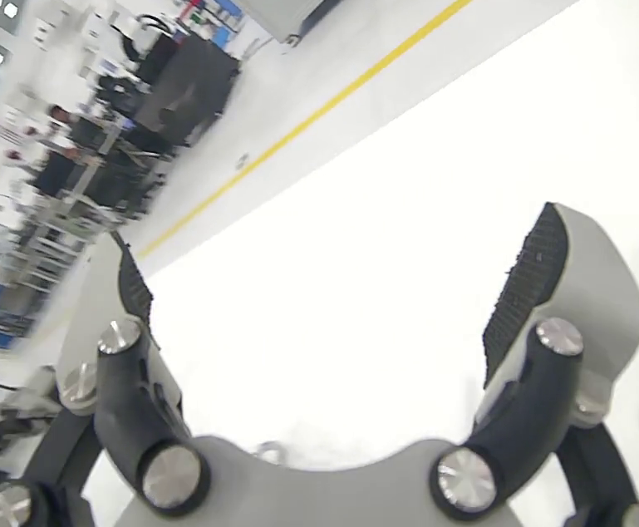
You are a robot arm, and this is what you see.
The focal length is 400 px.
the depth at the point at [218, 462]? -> 2.6 in.
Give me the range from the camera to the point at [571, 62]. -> 11.2 in.
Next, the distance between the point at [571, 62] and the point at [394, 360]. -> 10.2 in.
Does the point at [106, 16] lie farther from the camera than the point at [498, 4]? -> Yes.
